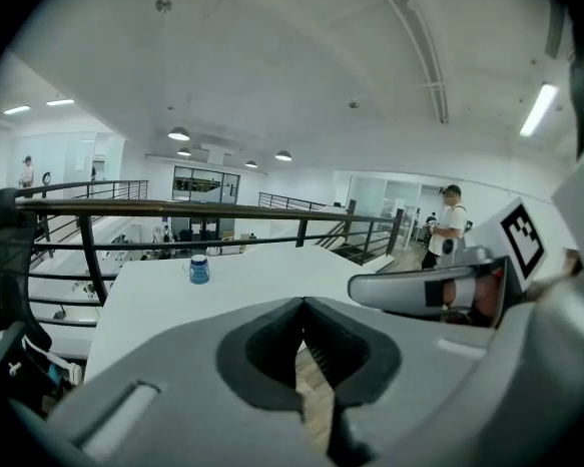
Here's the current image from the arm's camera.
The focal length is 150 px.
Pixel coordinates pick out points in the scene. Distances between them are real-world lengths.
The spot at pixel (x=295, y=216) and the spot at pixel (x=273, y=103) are 3.83 meters apart.
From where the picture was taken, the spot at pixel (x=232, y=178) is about 6.49 meters away.
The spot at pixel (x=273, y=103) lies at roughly 3.17 meters from the camera.
